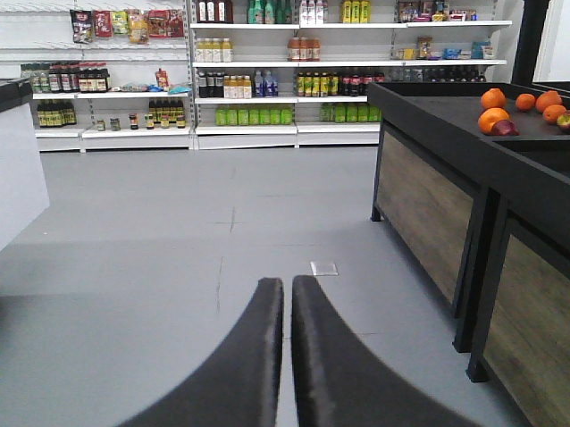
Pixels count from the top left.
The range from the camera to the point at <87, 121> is four hundred nine centimetres.
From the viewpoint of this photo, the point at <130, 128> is four hundred centimetres away.
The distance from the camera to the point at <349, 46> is four hundred eleven centimetres.
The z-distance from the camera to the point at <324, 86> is three hundred ninety-six centimetres.
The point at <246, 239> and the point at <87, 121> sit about two hundred sixty centimetres from each other.
